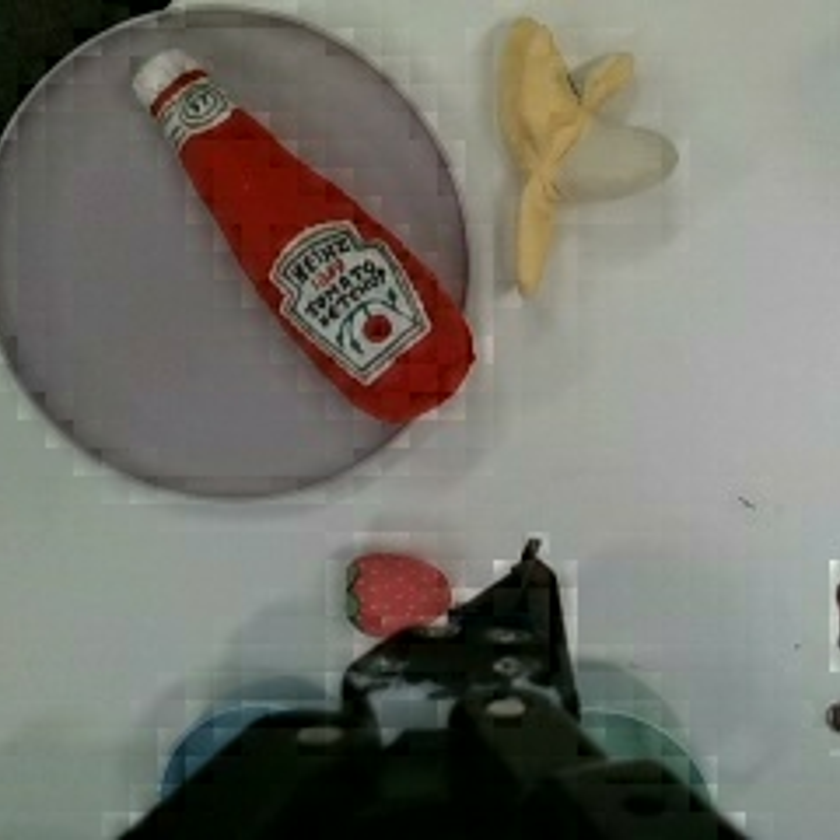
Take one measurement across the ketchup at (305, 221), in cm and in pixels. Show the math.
Real span ≈ 5.8 cm
Edges: (249, 278), (338, 189)
Apparent span = √((338 − 249)² + (278 − 189)²) = 126 px
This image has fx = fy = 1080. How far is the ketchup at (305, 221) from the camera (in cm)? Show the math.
Distance from the camera = focal length × real span / apparent span = 1080 × 5.8 / 126 = 49.7 cm
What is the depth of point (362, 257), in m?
0.494
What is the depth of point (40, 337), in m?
0.556
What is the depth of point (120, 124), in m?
0.560
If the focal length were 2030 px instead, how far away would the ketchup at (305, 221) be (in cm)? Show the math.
Distance from the camera = focal length × real span / apparent span = 2030 × 5.8 / 126 = 93.4 cm
